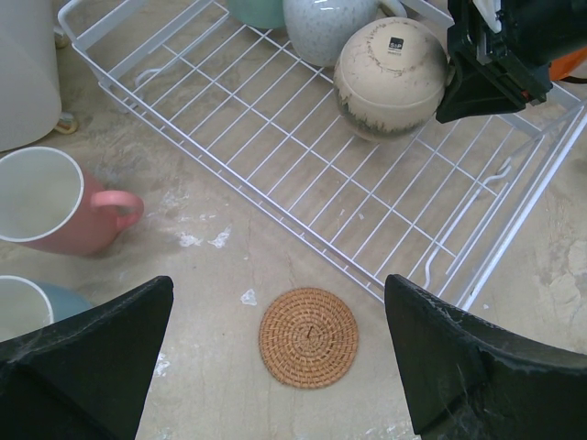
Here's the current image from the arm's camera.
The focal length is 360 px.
Of the point at (x=80, y=266) and the point at (x=394, y=93), the one in front from the camera's view is the point at (x=394, y=93).
The real-world distance between the point at (x=34, y=339) and the point at (x=270, y=242) is approximately 12.1 in.
The depth of the point at (x=479, y=25) is 9.6 in.
The point at (x=111, y=114) appears at a camera distance of 16.5 in.
